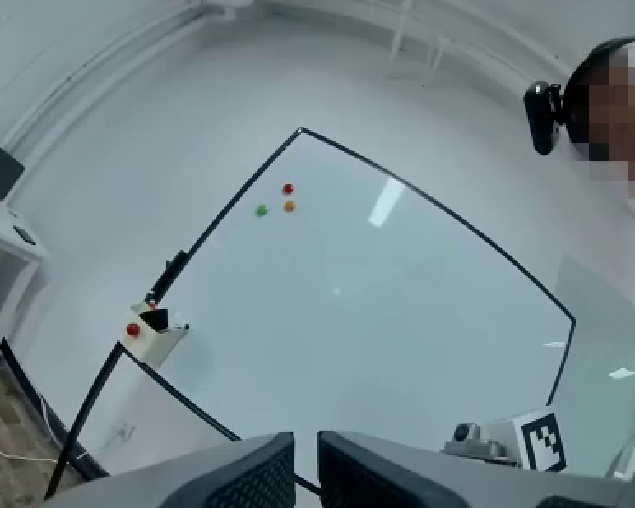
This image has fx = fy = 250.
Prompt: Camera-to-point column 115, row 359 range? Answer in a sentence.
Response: From the lens, point column 115, row 359 is about 20.7 inches away.

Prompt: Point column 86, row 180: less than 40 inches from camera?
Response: no

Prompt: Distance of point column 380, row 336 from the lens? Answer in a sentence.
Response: The distance between the lens and point column 380, row 336 is 23.3 inches.

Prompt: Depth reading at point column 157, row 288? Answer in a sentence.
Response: Point column 157, row 288 lies at roughly 23.8 inches from the camera.

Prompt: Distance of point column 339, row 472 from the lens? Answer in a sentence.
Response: Point column 339, row 472 appears at a camera distance of 2.8 inches.

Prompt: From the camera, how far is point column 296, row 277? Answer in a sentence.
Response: Point column 296, row 277 appears at a camera distance of 25.3 inches.

